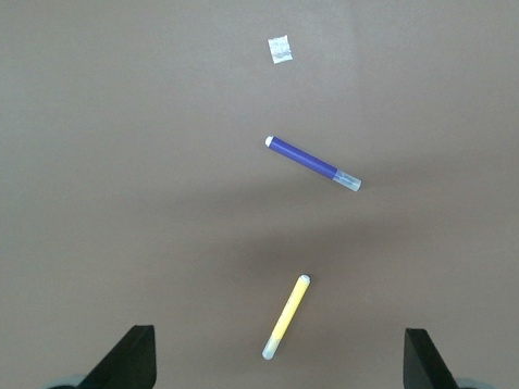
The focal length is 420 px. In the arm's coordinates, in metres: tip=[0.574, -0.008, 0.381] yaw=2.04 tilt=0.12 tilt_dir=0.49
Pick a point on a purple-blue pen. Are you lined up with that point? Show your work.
Purple-blue pen: at (312, 162)
Going straight down, the gripper lands at: (299, 165)
Offset right in the picture ≈ 0.017 m
Offset up in the picture ≈ 0.003 m
Picture right, in the arm's axes = (cos(yaw), sin(yaw)) = (cos(2.04), sin(2.04)) = (-0.452, 0.892)
Picture up, in the arm's axes = (-sin(yaw), cos(yaw)) = (-0.892, -0.452)
Move = offset right * picture right + offset up * picture up = 0.017 * (-0.452, 0.892) + 0.003 * (-0.892, -0.452) = (-0.010, 0.014) m
New position = tip + move = (0.574, -0.008) + (-0.010, 0.014) = (0.564, 0.006) m
Distance to move = sqrt((-0.010)^2 + 0.014^2) = 0.017 m
Lined up (within 0.02 m)? 0.017 < 0.02, so yes
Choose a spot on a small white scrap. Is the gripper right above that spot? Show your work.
Small white scrap: at (279, 48)
Going straight down, the gripper lands at: (299, 165)
Offset right in the picture ≈ -0.021 m
Offset up in the picture ≈ 0.144 m
Picture right, in the arm's axes = (cos(yaw), sin(yaw)) = (cos(2.04), sin(2.04)) = (-0.452, 0.892)
Picture up, in the arm's axes = (-sin(yaw), cos(yaw)) = (-0.892, -0.452)
Move = offset right * picture right + offset up * picture up = -0.021 * (-0.452, 0.892) + 0.144 * (-0.892, -0.452) = (-0.119, -0.084) m
New position = tip + move = (0.574, -0.008) + (-0.119, -0.084) = (0.455, -0.092) m
Distance to move = sqrt((-0.119)^2 + (-0.084)^2) = 0.146 m
Lined up (within 0.02 m)? 0.146 >= 0.02, so no
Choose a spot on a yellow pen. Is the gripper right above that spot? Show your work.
Yellow pen: at (287, 316)
Going straight down, the gripper lands at: (299, 165)
Offset right in the picture ≈ -0.019 m
Offset up in the picture ≈ -0.209 m
Picture right, in the arm's axes = (cos(yaw), sin(yaw)) = (cos(2.04), sin(2.04)) = (-0.452, 0.892)
Picture up, in the arm's axes = (-sin(yaw), cos(yaw)) = (-0.892, -0.452)
Move = offset right * picture right + offset up * picture up = -0.019 * (-0.452, 0.892) + (-0.209) * (-0.892, -0.452) = (0.195, 0.078) m
New position = tip + move = (0.574, -0.008) + (0.195, 0.078) = (0.769, 0.070) m
Distance to move = sqrt(0.195^2 + 0.078^2) = 0.210 m
Lined up (within 0.02 m)? 0.210 >= 0.02, so no
